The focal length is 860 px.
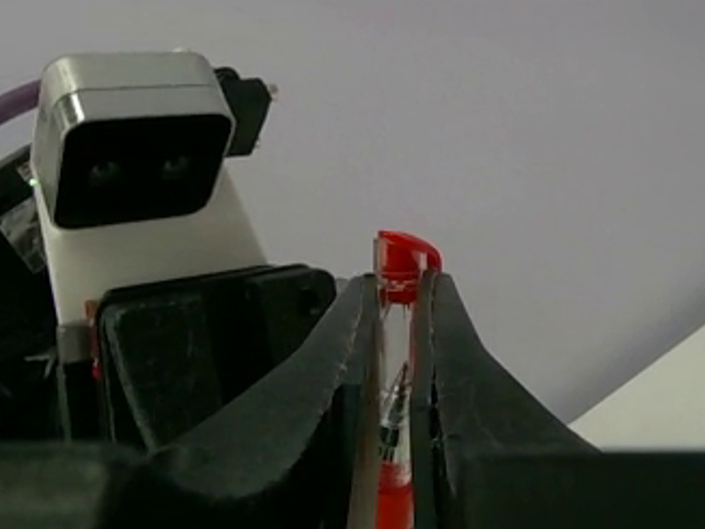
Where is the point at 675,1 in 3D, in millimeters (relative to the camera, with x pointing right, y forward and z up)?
(231, 576, 187)

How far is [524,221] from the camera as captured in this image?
64.3 centimetres

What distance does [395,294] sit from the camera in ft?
0.435

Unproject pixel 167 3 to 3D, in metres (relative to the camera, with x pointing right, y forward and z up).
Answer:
(-0.129, 0.595, 0.182)

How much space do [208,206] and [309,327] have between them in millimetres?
47

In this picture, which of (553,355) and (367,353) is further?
(553,355)

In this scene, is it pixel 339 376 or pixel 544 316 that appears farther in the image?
pixel 544 316

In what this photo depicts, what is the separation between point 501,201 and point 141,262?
1.448 feet

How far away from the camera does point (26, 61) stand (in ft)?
2.014

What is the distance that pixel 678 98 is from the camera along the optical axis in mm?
602

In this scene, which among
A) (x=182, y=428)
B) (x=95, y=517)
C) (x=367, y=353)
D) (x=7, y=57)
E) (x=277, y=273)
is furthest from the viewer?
(x=7, y=57)

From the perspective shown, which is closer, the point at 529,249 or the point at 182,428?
the point at 182,428

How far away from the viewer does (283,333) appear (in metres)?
0.224

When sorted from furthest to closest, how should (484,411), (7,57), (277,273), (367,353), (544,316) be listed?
(544,316)
(7,57)
(277,273)
(367,353)
(484,411)

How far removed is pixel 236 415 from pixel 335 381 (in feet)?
0.041

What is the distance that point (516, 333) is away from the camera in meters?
0.678

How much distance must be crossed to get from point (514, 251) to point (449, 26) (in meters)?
0.179

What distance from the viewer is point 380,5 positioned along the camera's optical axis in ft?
1.934

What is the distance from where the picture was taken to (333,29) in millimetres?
597

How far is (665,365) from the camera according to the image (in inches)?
25.25

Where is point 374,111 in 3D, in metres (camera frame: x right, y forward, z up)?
(0.016, 0.618, 0.112)
